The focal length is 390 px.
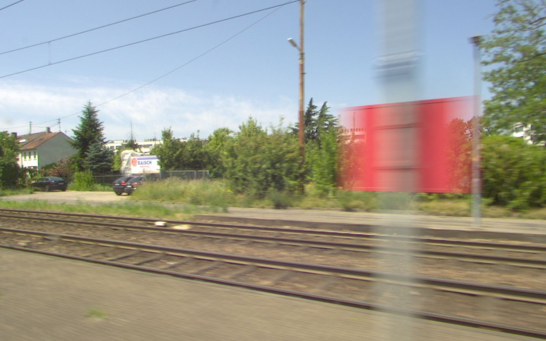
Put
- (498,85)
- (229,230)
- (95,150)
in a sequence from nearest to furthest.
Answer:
(229,230), (498,85), (95,150)

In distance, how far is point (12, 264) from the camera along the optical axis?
232 inches

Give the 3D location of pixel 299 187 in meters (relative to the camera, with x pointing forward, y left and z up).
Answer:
(20.86, -1.40, -0.87)

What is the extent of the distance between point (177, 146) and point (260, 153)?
15.3 m

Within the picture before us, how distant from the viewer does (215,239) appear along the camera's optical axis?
9.76 m

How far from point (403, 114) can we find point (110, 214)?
15.2 metres

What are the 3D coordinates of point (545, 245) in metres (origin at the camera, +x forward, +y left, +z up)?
(8.37, -5.58, -1.50)

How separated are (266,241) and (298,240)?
811 mm

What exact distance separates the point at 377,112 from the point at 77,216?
605 inches

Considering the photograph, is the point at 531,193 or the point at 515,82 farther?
the point at 515,82

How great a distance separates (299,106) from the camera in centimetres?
2101

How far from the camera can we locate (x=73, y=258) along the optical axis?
7.05 meters

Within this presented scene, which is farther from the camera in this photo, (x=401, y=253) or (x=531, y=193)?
(x=531, y=193)

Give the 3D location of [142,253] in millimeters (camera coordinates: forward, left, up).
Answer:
(8122, 2771, -1702)

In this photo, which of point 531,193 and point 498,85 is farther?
point 498,85

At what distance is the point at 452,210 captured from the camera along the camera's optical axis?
15722 mm

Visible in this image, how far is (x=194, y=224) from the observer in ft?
39.4

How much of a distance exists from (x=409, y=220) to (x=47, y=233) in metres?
11.2

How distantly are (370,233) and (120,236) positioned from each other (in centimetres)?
645

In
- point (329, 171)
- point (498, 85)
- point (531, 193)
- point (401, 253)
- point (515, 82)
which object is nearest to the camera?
point (401, 253)

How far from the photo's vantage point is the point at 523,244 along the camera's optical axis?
848 cm

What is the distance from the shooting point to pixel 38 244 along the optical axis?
9.02 metres

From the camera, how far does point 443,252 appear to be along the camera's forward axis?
8408mm
